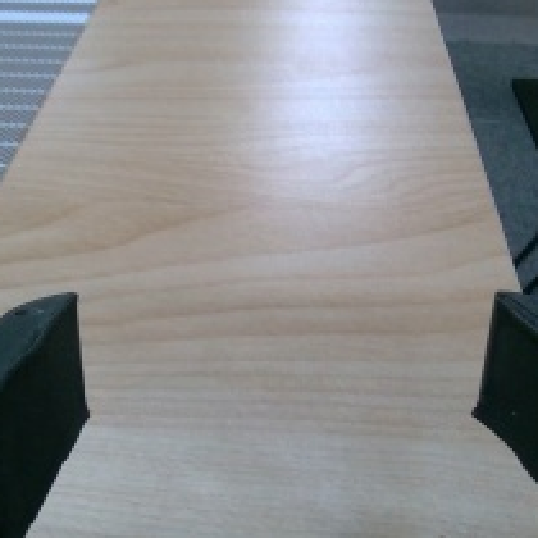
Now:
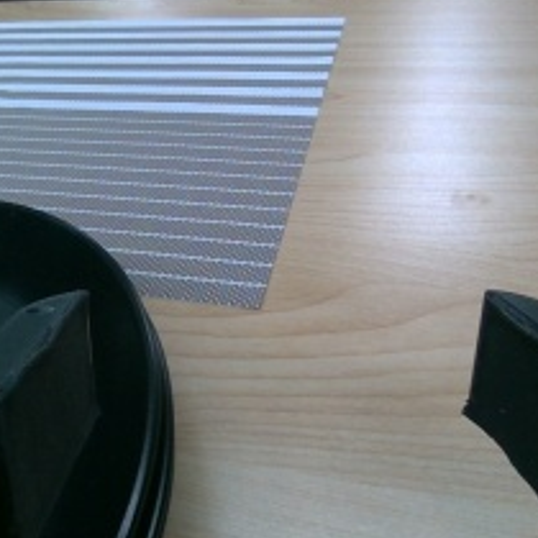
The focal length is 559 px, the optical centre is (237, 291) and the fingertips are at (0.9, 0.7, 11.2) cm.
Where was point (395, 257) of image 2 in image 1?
[136, 172]
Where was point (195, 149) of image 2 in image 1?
out of view
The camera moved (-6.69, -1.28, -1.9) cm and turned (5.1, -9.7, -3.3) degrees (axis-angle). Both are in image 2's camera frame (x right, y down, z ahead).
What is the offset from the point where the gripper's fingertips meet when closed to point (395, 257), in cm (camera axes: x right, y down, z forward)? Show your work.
In image 1: (136, 172)
Lens distortion: small
With the camera's turn undone = (136, 172) rotated by (-5.1, 9.7, 3.3) degrees = (238, 222)
Parallax in x = 238 - 395 = -157 px
Pixels from centre = 238 - 237 = 1 px
Depth = (focal length * move right - pixels from centre * move ahead) / parallax = (559 * (-6.69) - 1 * (-1.9)) / (-157) = (-3739.71 - (-1.9)) / (-157) = -3737.81 / (-157) = 23.8 cm
Right of the camera = (x - centre x) * depth / focal length = (395 - 237) * 23.8 / 559 = 6.7 cm
Down from the camera = (y - centre y) * depth / focal length = (257 - 291) * 23.8 / 559 = -1.4 cm
From the fingertips = (right, down, depth) - fingertips = (6.7, -1.4, 23.8) - (0.9, 0.7, 11.2) = (5.8, -2.1, 12.6) cm
If I closed now, would that point be between the fingertips? no
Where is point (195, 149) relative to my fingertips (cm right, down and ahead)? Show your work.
In image 1: out of view, so can't triangulate
Depth by eye ≈ 31.2 cm
Right of the camera = (x - centre x) * depth / focal length = (195 - 237) * 31.2 / 559 = -2.3 cm
Down from the camera = (y - centre y) * depth / focal length = (149 - 291) * 31.2 / 559 = -7.9 cm
From the fingertips = (right, down, depth) - fingertips = (-2.3, -7.9, 31.2) - (0.9, 0.7, 11.2) = (-3.2, -8.6, 20.0) cm
If I closed now, would that point be between the fingertips? no
